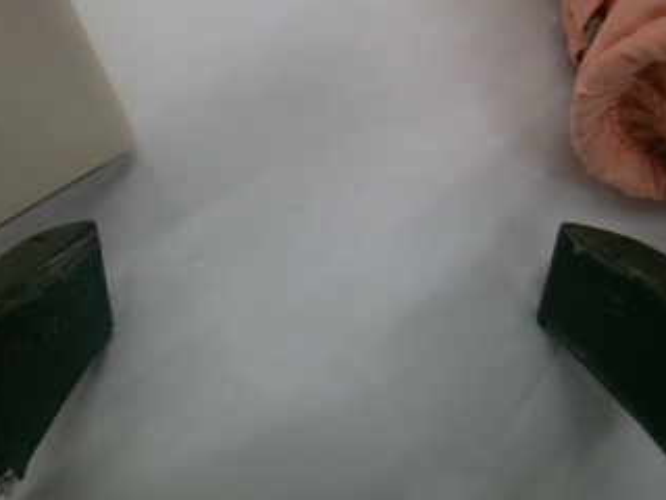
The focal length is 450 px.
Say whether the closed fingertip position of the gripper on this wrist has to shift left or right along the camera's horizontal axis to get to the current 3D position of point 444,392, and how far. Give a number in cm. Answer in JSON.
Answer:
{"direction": "right", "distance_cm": 2.2}

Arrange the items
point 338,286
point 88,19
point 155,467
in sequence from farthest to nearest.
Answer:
point 88,19 → point 338,286 → point 155,467

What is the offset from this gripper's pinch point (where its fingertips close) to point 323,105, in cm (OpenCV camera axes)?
(-0.3, -4.0, 0.6)

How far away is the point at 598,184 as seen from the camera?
4.38 inches

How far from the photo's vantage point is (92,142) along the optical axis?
95 mm

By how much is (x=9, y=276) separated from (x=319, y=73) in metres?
0.091

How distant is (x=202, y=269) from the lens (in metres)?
0.098

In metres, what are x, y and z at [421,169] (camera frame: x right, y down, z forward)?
(0.020, -0.018, 0.106)

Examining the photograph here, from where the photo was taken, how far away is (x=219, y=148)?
11.0 cm

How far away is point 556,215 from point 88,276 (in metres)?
0.097

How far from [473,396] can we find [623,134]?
6.7cm

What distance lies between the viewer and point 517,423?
91mm

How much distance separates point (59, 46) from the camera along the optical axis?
75mm

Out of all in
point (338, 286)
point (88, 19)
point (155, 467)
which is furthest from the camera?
point (88, 19)

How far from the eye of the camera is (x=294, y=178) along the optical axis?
0.109 metres

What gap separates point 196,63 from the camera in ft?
0.391

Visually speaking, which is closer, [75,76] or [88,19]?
[75,76]

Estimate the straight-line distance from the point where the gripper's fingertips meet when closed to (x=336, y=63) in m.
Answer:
0.054

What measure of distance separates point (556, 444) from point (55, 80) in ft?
0.369

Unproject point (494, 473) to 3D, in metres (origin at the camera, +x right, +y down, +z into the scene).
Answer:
(0.031, 0.043, 0.089)

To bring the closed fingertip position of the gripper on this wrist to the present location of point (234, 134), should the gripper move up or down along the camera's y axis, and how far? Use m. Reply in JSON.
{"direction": "up", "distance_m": 0.031}

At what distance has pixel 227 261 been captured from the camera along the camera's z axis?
100 mm

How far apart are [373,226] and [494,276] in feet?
0.093

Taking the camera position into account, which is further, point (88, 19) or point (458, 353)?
point (88, 19)

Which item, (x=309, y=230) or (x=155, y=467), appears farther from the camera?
(x=309, y=230)

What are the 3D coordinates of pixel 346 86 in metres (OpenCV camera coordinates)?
(0.003, -0.044, 0.121)

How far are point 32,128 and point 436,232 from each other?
0.088 meters
